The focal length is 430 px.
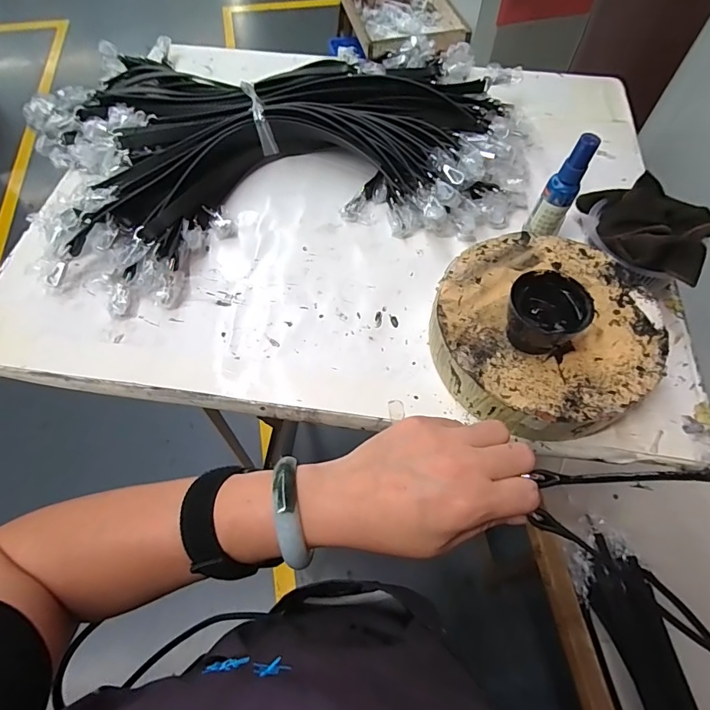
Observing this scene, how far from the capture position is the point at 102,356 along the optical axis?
441mm

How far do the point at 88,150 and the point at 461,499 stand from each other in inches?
23.29

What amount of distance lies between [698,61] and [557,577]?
0.918 m

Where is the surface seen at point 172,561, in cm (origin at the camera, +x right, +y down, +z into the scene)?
(-11.4, 12.8, 27.0)

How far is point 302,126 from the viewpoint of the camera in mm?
539

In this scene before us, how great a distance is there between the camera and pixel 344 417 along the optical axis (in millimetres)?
407

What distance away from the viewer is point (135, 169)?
51.2 cm

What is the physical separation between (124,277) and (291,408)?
0.230 meters

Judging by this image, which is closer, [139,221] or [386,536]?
[386,536]

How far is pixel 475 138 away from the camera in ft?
1.725

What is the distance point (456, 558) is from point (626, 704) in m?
0.559

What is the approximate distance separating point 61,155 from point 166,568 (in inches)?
21.10

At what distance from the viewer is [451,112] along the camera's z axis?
0.564 metres

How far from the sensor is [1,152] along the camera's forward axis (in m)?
1.922

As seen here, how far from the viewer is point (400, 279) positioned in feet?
1.567

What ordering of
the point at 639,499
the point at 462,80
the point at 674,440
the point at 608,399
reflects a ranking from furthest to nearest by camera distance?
the point at 639,499 > the point at 462,80 > the point at 674,440 > the point at 608,399

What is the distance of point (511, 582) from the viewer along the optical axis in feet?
3.798

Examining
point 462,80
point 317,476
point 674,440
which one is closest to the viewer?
point 317,476

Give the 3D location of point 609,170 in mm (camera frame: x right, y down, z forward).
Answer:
(329, -239, 562)

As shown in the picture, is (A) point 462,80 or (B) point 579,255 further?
(A) point 462,80

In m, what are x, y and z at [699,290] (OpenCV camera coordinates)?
(0.616, -0.114, 0.775)

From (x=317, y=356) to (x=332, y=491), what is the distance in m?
0.199

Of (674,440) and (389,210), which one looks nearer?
(674,440)
